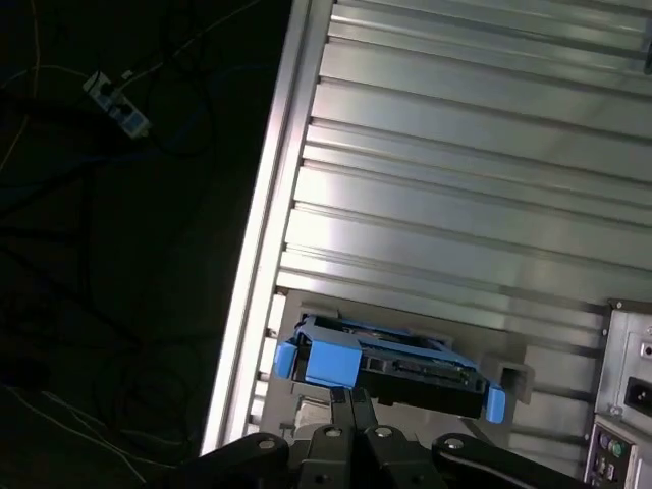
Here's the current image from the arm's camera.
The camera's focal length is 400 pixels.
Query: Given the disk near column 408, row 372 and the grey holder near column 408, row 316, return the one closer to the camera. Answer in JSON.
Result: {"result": "disk"}
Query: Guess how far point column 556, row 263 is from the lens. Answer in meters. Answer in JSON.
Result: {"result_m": 0.364}
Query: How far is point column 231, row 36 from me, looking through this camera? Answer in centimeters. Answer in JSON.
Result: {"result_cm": 123.2}
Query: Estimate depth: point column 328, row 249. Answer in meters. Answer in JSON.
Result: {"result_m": 0.368}
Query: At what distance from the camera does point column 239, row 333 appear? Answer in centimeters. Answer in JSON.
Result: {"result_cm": 36.5}
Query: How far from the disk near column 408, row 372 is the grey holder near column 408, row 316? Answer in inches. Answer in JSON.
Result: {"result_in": 6.1}
